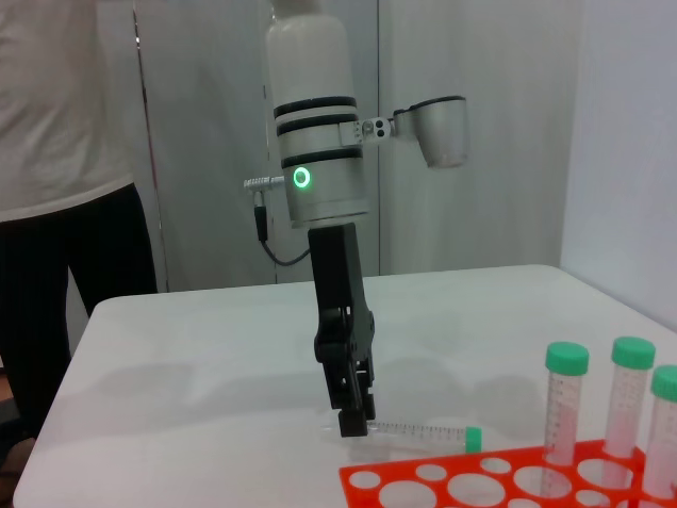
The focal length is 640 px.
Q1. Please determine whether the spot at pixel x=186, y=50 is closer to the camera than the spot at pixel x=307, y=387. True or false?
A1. False.

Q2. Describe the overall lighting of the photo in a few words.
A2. Bright, fairly even indoor lighting

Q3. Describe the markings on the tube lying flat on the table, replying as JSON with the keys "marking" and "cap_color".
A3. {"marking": "graduation lines along its side", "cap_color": "green"}

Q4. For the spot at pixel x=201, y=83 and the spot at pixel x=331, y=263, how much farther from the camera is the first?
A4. About 1.408 m.

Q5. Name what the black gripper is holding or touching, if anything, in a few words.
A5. A clear tube lying on the table

